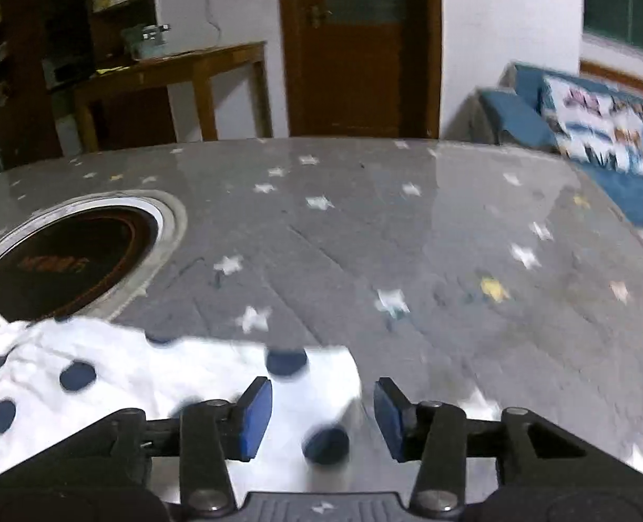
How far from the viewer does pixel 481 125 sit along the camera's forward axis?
5.138 feet

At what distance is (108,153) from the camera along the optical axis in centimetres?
60.0

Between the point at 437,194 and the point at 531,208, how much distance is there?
0.091 m

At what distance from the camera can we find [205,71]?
142.0 cm

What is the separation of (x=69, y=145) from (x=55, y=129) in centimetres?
23.7

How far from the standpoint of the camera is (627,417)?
0.141 metres

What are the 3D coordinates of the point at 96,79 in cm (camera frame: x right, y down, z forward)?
(-107.9, -90.4, 150.7)

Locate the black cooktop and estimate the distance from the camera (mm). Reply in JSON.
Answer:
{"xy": [60, 264], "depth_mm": 316}

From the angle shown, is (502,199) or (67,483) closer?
(67,483)

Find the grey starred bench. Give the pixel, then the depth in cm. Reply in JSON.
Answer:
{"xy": [428, 243], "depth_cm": 28.3}

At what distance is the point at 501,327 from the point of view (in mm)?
205

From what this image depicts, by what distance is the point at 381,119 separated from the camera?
2.333 metres

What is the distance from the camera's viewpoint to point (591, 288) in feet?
0.735

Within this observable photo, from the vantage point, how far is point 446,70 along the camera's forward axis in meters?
1.868

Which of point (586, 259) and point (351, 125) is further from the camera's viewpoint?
point (351, 125)

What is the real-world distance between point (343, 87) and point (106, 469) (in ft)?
8.143

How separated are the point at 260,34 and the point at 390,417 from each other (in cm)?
236.7

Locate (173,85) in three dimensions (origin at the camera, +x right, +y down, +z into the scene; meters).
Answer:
(-0.967, -1.172, 2.249)

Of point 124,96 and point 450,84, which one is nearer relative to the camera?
point 450,84
